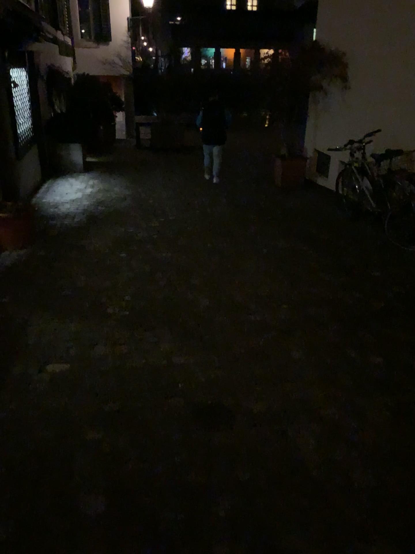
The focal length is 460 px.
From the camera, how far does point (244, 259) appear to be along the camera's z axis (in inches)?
168

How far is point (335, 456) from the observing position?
1.87 metres

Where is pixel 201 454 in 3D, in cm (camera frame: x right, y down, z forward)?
(-2, 74, 185)

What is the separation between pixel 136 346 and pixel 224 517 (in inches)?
49.8

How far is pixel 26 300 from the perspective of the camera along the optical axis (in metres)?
3.25

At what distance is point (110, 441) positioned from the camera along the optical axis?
1.90 m

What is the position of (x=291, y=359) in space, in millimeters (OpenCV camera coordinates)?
(480, 498, 2592)

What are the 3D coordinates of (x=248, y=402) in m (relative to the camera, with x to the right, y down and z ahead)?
(0.20, 0.63, 2.19)

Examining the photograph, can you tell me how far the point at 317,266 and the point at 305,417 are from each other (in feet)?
7.52

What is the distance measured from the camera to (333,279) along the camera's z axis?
3.89 metres

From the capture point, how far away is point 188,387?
2295mm

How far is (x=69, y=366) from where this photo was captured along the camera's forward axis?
2.45 m

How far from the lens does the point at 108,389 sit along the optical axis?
2.25m

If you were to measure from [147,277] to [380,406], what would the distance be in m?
2.12

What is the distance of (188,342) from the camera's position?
2748mm

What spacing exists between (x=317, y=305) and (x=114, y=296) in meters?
1.48

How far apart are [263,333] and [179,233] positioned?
234cm
